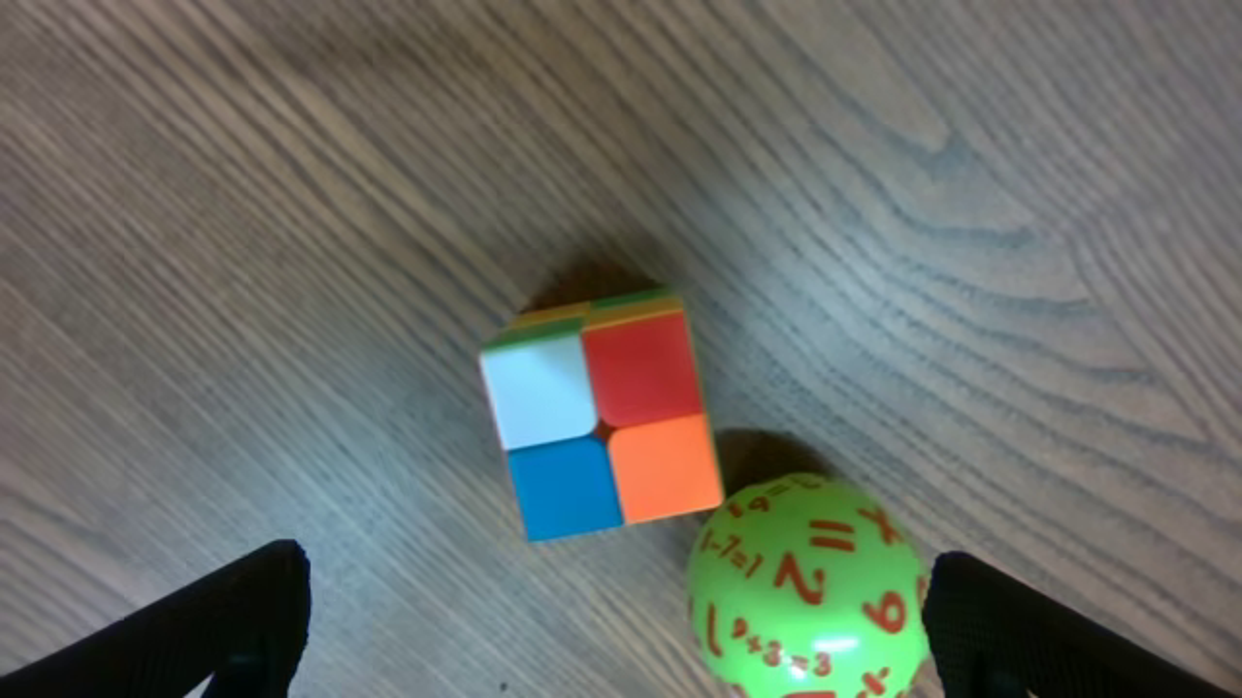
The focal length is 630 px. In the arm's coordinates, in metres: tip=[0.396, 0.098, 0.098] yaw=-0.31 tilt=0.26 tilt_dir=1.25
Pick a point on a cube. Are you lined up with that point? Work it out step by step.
Cube: pixel (596, 412)
Where the gripper would land: (618, 448)
Offset right in the image ~ -0.005 m
Offset up in the image ~ 0.009 m
Image right, in the arm's axes = (cos(yaw), sin(yaw)) = (cos(-0.31), sin(-0.31)) = (0.952, -0.305)
Image up, in the arm's axes = (-sin(yaw), cos(yaw)) = (0.305, 0.952)
Move = offset right * image right + offset up * image up = -0.005 * (0.952, -0.305) + 0.009 * (0.305, 0.952) = (-0.002, 0.010) m
Target = tip + move = (0.396, 0.098) + (-0.002, 0.010) = (0.394, 0.108) m
Distance to move = sqrt((-0.002)**2 + 0.010**2) = 0.010 m
Lined up (within 0.02 m)? 0.010 < 0.02, so yes
